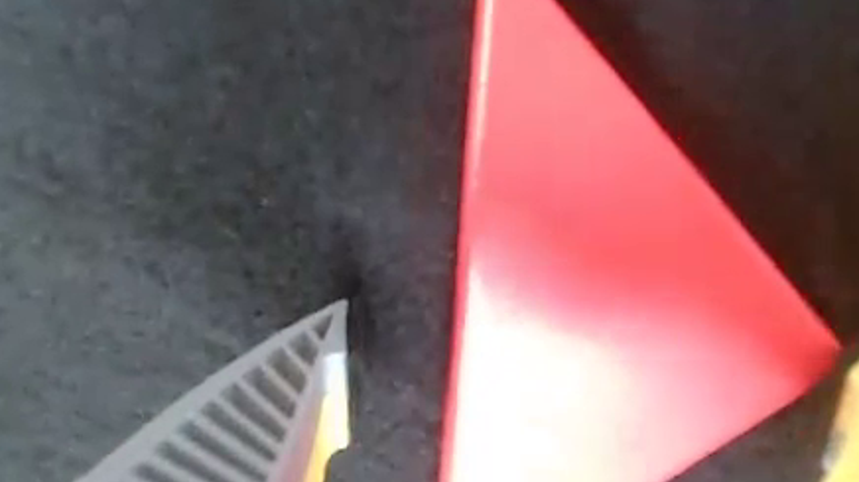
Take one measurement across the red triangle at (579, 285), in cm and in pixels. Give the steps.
Real span ≈ 4.3 cm
Opposite edges: (455, 276), (807, 303)
Apparent span = √((807 - 455)² + (303 - 276)²) = 353 px
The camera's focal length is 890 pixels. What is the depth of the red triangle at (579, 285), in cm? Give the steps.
Depth = focal length · real span / apparent span = 890 · 4.3 / 353 = 10.8 cm
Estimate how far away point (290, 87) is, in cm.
10.1
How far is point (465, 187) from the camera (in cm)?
10.5
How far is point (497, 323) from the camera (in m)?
0.110
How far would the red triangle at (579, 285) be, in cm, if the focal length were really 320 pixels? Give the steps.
Depth = focal length · real span / apparent span = 320 · 4.3 / 353 = 3.9 cm
